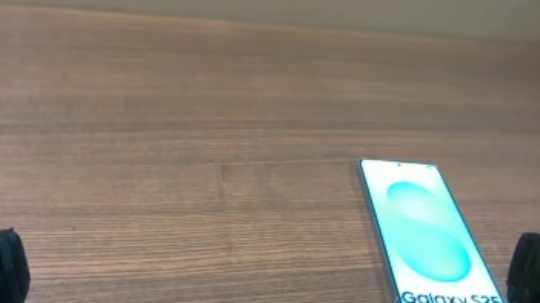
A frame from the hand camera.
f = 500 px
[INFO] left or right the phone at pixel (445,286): Right
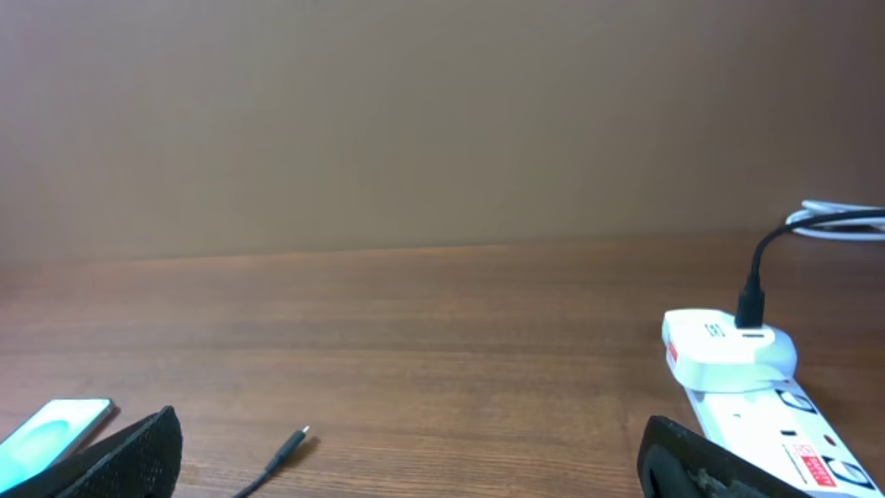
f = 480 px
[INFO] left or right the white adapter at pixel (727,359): Right
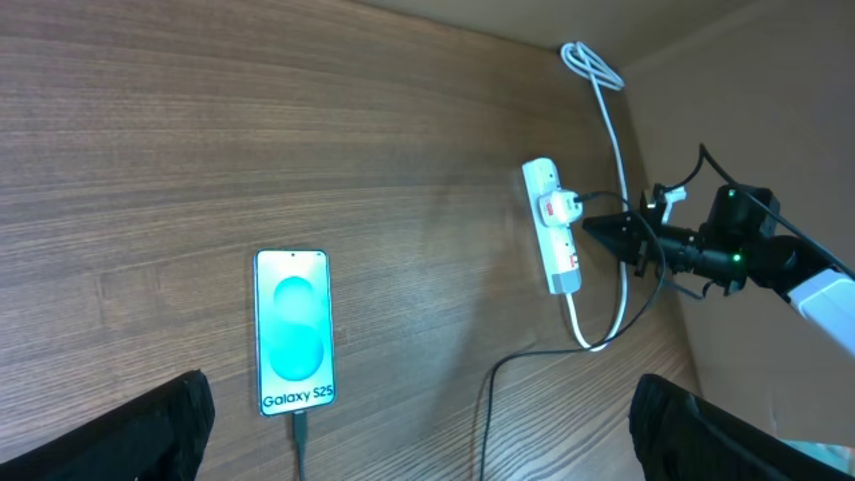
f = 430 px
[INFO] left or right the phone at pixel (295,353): Left
